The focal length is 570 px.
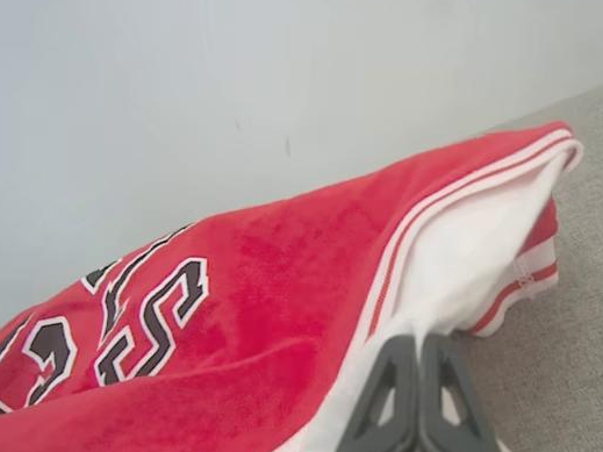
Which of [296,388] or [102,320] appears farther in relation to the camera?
[102,320]

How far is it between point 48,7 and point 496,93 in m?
0.380

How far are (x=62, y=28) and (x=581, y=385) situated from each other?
0.515 metres

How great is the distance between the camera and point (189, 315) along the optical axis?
22.5cm

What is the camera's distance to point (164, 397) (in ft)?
0.657

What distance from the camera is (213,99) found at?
554 millimetres

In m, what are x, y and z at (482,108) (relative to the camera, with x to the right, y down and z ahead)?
(0.167, -0.110, 0.524)

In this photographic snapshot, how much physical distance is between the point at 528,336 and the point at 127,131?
0.471 meters

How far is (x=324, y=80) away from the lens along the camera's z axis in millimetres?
533

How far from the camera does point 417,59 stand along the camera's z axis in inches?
20.22

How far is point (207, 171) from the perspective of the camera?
1.926ft

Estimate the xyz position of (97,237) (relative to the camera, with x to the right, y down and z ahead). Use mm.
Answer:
(-199, 14, 632)

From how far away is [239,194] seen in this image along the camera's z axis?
0.594m

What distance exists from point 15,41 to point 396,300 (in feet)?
1.675

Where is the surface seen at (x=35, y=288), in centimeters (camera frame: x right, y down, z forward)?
(-27.2, 6.9, 66.8)

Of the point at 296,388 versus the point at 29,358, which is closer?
the point at 296,388

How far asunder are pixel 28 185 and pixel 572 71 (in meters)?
0.518

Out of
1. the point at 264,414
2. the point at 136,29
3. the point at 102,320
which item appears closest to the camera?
the point at 264,414

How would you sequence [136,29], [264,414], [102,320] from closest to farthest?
[264,414], [102,320], [136,29]

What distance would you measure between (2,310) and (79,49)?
1.006ft

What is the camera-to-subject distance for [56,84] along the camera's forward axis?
22.15 inches

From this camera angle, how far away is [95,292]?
269mm
